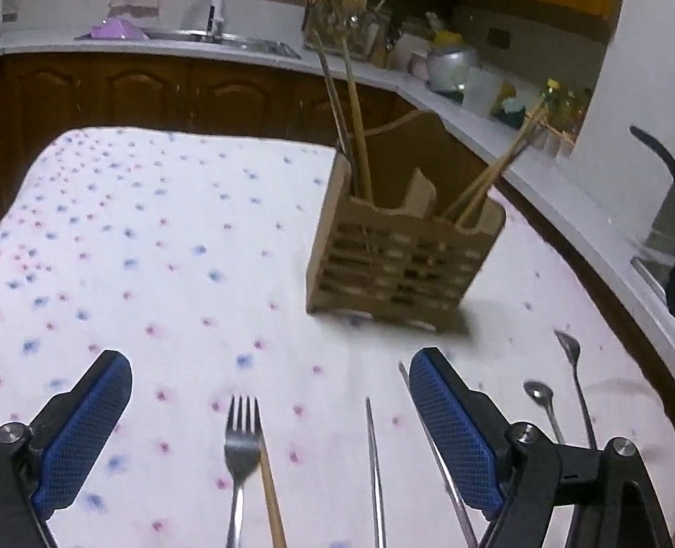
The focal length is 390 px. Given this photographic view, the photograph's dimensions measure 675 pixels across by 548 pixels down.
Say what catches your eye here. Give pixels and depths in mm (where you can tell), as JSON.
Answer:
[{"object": "slatted wooden utensil holder", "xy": [401, 248], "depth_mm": 318}, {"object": "sink", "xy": [222, 41]}, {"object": "wooden chopstick", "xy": [280, 541], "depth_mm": 192}, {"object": "dotted tablecloth", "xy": [159, 261], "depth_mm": 341}, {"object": "fork", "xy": [238, 465], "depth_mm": 223}]

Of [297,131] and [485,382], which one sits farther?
[297,131]

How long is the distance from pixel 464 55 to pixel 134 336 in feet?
4.76

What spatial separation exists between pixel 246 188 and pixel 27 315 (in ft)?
1.03

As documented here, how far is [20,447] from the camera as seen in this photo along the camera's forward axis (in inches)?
2.13

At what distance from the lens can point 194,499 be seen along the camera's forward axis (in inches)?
7.70

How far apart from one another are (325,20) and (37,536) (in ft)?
5.68

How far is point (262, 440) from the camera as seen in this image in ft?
0.80

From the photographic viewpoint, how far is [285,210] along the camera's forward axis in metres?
0.47

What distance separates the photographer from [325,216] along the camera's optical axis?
0.33 metres

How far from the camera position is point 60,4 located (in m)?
1.12

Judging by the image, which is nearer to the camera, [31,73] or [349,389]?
[349,389]

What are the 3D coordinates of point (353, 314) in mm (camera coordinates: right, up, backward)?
(15, -38, -367)

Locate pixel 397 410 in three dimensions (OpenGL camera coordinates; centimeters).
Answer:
(5.0, -10.7, -29.5)

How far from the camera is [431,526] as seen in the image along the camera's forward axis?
22.3cm

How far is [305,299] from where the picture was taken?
14.34 inches

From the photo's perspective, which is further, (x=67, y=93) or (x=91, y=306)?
(x=67, y=93)

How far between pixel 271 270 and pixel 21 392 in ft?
0.83
